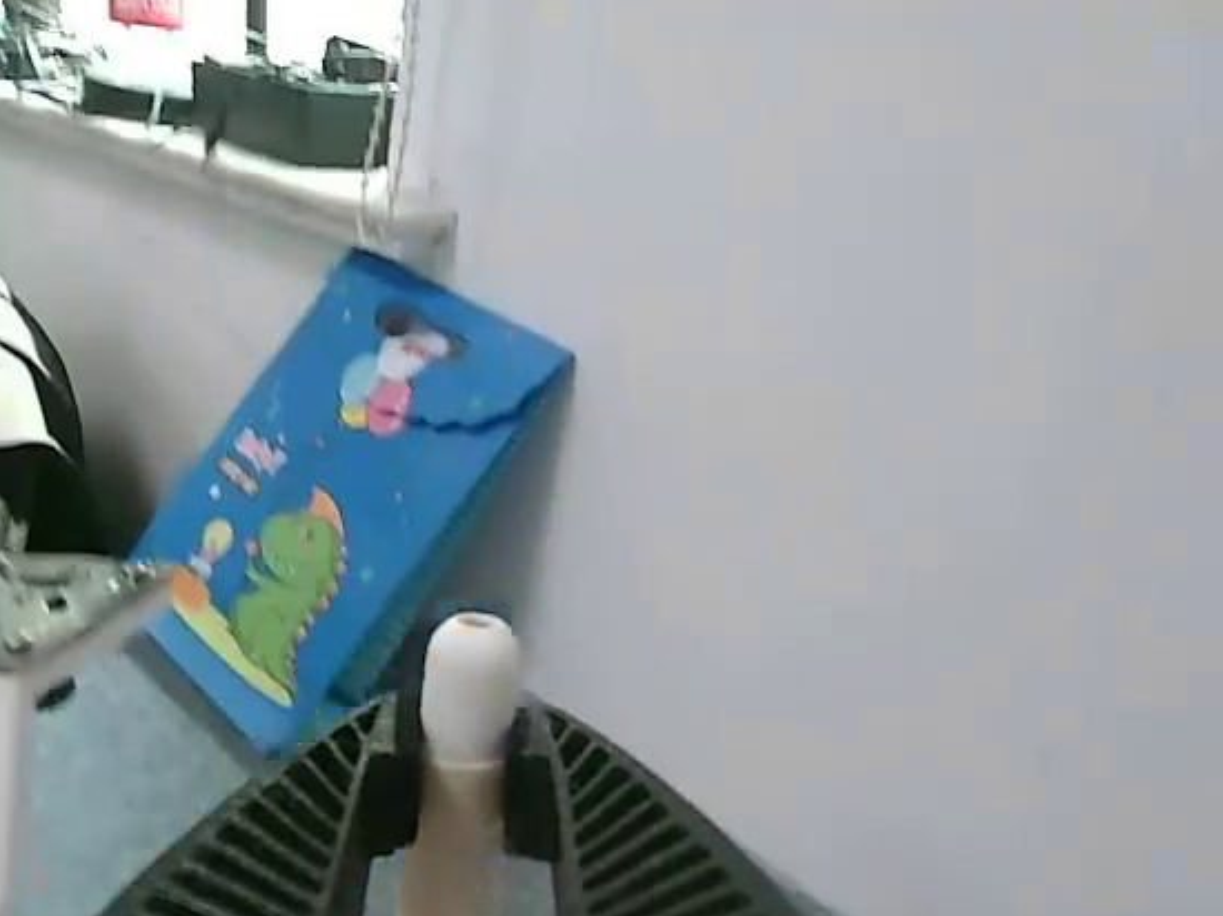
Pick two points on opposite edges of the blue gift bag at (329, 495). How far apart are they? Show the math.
Actual size ≈ 27.8 cm
Opposite edges: (206, 693), (455, 295)
Size in pixels = √((455 - 206)² + (693 - 295)²) = 469 px
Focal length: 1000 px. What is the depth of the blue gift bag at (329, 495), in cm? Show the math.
Distance from the camera = focal length · actual size / size in pixels = 1000 · 27.8 / 469 = 59.3 cm
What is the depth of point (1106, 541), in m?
0.39
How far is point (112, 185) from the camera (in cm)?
92.5
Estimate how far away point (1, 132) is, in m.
1.08
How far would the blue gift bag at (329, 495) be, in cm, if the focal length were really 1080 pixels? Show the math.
Distance from the camera = focal length · actual size / size in pixels = 1080 · 27.8 / 469 = 64.0 cm
